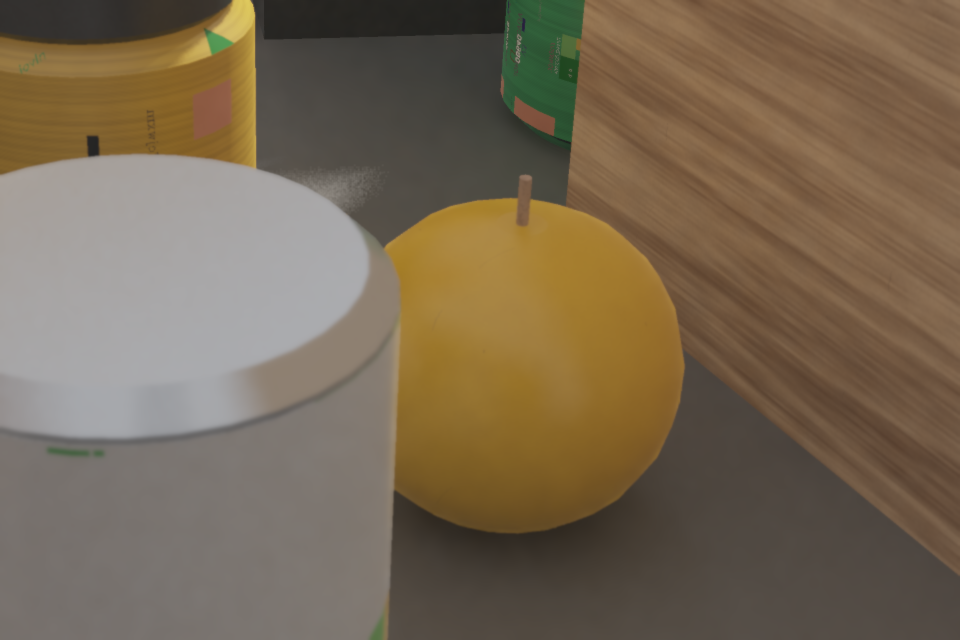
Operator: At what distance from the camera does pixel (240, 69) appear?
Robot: Looks like 38.5 cm.
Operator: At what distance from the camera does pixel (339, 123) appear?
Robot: Looks like 54.4 cm.
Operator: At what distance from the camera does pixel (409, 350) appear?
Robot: Looks like 33.9 cm.
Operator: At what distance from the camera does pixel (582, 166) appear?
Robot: Looks like 46.3 cm.
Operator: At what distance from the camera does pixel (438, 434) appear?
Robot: Looks like 33.8 cm.
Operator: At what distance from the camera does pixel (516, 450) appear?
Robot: Looks like 33.6 cm.
